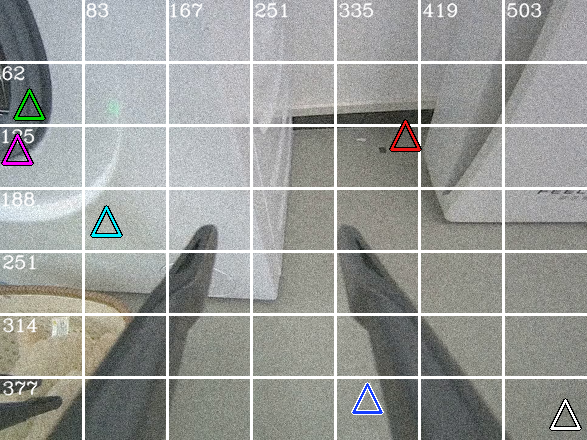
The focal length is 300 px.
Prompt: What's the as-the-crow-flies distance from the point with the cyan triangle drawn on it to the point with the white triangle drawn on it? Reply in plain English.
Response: The distance separating the point with the cyan triangle drawn on it and the point with the white triangle drawn on it is roughly 62.3 centimeters.

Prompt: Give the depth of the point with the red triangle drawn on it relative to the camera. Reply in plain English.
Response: The point with the red triangle drawn on it sits 77.1 centimeters from the camera.

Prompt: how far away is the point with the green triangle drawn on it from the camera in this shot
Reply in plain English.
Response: The estimated depth of the point with the green triangle drawn on it from the camera is 24.4 centimeters.

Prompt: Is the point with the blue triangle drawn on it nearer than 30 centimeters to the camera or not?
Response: no

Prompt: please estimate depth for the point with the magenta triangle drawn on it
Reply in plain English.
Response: The range from the camera to the point with the magenta triangle drawn on it is 28.6 centimeters.

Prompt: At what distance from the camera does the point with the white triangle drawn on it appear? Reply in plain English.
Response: Relative to the camera, the point with the white triangle drawn on it sits at a depth of 39.0 centimeters.

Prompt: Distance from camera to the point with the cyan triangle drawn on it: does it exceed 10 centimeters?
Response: yes

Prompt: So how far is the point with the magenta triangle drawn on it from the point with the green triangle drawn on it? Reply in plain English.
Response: The distance of the point with the magenta triangle drawn on it from the point with the green triangle drawn on it is about 7.4 centimeters.

